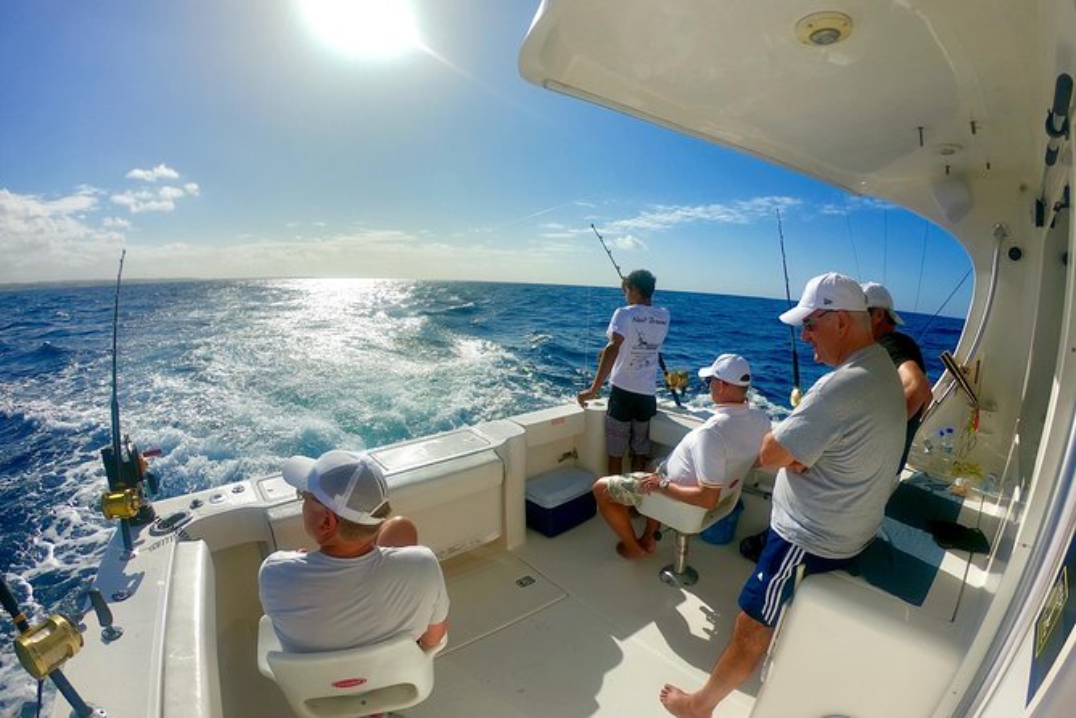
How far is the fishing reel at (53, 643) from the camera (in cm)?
71.3
